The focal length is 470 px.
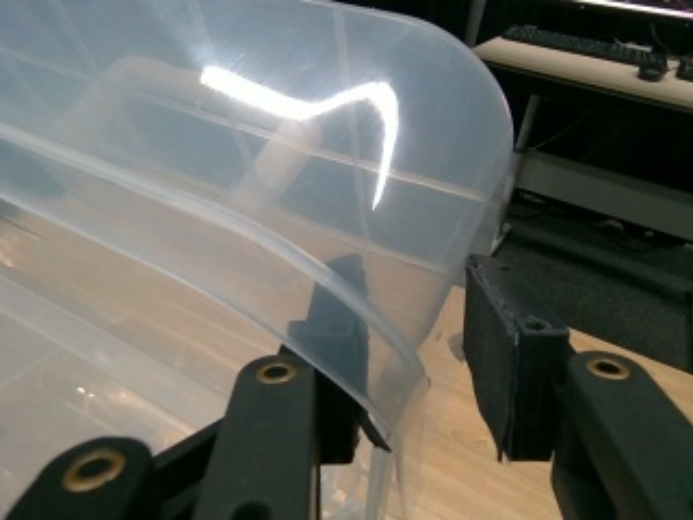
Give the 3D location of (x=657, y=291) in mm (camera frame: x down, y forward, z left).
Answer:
(113, 1613, -1117)

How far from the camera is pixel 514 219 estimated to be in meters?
1.955

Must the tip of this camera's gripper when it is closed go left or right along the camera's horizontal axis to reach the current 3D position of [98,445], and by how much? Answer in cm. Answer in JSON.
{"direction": "left", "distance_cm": 4.7}

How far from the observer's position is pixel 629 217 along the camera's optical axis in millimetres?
1529

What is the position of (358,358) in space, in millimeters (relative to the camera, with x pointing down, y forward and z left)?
(16, 76, -2)

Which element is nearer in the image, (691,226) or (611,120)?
(691,226)

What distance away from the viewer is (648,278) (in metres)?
1.675

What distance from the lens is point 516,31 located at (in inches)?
51.08

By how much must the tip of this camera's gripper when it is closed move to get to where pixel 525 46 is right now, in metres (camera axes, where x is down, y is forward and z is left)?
(-0.566, 1.086, -0.452)

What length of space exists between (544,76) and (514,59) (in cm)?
11.2

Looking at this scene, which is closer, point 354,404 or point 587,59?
point 354,404

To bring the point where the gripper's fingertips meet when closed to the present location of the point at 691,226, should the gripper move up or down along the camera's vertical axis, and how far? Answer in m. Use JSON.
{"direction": "up", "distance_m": 0.117}

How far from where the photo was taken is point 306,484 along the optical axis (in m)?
0.050

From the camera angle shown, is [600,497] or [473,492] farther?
[473,492]

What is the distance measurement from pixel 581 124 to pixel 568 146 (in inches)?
3.52

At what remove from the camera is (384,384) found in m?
0.077

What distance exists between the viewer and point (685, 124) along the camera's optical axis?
89.3 cm

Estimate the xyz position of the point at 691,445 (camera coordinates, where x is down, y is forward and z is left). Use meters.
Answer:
(0.022, 0.052, -0.040)

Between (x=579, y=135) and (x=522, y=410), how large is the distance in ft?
6.232

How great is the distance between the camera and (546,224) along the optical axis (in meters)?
1.943

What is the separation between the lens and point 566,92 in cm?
97.5

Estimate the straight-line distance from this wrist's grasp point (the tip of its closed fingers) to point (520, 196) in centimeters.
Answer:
216.4

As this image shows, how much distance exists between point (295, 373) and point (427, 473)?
309 mm

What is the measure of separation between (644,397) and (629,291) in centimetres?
182.1

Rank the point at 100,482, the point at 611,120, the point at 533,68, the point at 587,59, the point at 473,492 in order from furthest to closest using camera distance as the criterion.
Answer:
the point at 611,120
the point at 587,59
the point at 533,68
the point at 473,492
the point at 100,482

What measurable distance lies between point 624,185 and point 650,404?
169.2cm

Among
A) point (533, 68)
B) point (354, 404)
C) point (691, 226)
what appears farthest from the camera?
point (691, 226)
